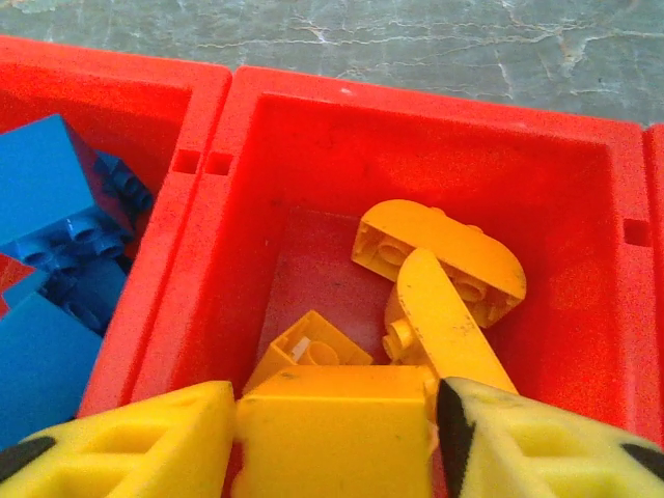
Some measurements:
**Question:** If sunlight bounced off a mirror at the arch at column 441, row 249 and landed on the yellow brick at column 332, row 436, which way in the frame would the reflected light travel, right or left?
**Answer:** left

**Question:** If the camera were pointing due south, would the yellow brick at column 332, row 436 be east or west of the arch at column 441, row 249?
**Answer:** east

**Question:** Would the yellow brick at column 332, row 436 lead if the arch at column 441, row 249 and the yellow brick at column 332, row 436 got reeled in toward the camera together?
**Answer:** yes

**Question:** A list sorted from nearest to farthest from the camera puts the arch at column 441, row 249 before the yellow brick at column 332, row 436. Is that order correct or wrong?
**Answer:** wrong

